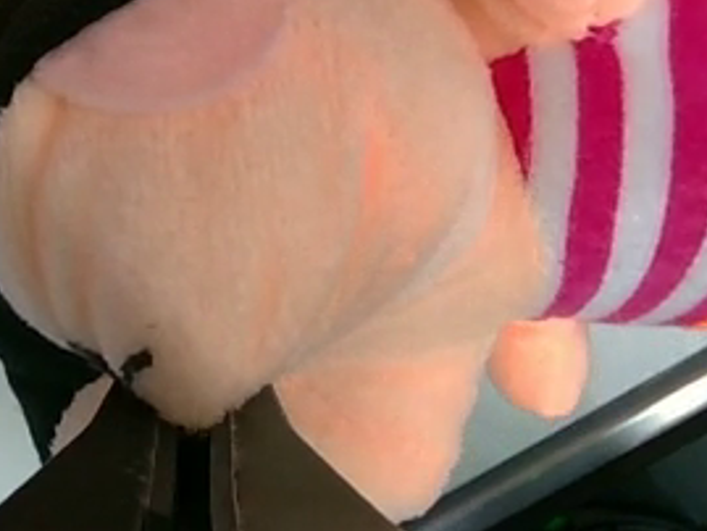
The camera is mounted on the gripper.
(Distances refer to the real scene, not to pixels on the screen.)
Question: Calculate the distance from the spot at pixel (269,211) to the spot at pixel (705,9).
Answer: Roughly 0.067 m.

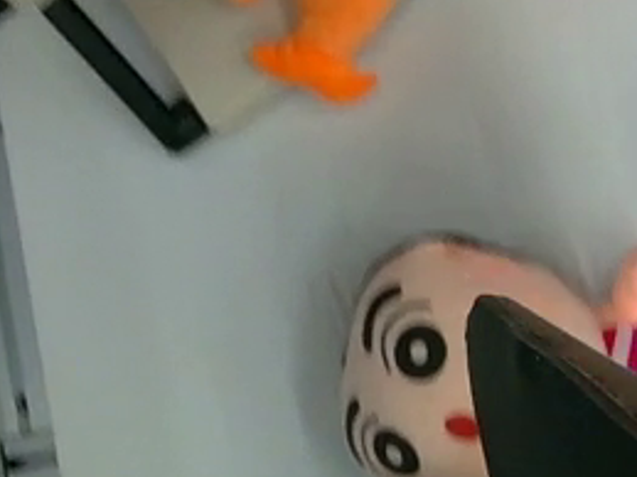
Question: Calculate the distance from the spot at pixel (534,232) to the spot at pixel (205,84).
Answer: Roughly 0.174 m.

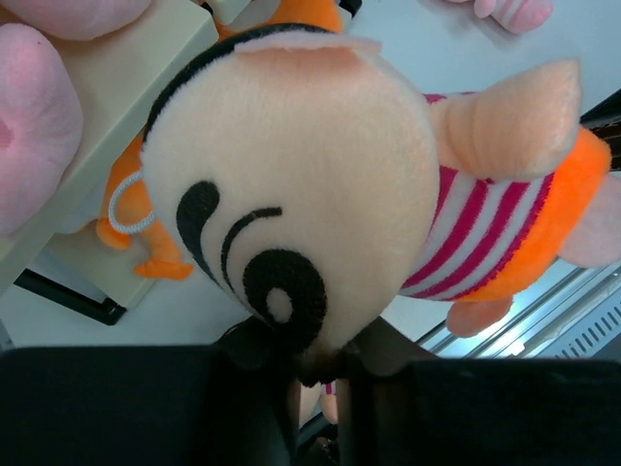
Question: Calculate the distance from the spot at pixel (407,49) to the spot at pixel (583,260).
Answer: Roughly 0.472 m.

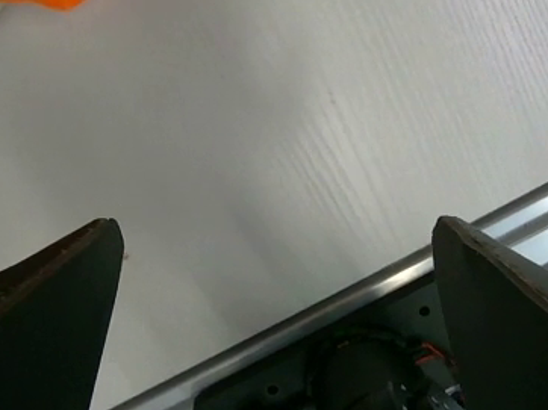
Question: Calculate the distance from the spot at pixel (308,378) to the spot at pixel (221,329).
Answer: Roughly 0.058 m.

